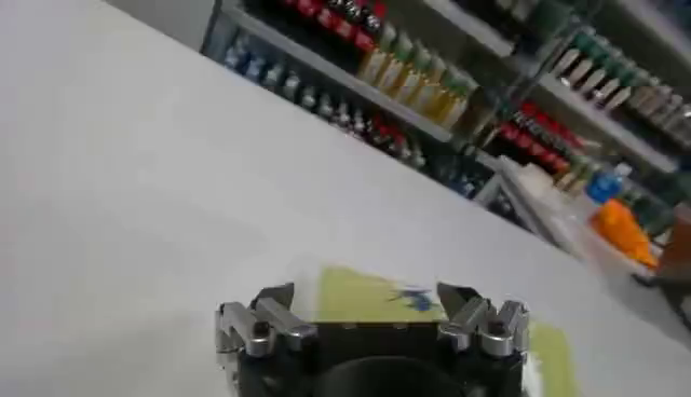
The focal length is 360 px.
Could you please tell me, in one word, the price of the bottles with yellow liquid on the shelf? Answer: Unknown
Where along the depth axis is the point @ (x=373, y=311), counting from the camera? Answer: approximately 32.9 centimetres
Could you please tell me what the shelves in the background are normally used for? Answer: Storing and displaying goods.
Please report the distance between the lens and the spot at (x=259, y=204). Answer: approximately 36.1 centimetres
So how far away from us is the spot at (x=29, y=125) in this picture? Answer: approximately 28.7 centimetres
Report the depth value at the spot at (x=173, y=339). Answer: approximately 22.3 centimetres
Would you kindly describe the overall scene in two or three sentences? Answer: A robot gripper is held over a white surface, with a yellow-green item bearing a dark blue mark lying beneath it. In the background, tilted shelves hold rows of bottles in various colours. On the right there are some blurry items, including something bright orange.
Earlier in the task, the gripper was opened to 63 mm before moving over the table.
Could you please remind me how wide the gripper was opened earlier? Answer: 63 mm.
